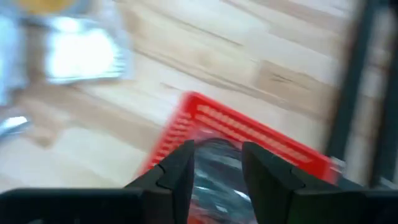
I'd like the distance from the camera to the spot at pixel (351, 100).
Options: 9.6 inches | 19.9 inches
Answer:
9.6 inches
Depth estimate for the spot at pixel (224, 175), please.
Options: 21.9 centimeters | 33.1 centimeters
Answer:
21.9 centimeters
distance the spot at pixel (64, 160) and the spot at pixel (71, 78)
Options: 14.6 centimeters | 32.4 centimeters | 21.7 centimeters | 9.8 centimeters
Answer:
9.8 centimeters
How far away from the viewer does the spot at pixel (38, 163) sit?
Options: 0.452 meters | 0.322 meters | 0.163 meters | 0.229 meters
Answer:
0.229 meters
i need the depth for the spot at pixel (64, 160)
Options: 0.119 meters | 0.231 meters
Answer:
0.231 meters
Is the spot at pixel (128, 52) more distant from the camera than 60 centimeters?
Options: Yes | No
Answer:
No
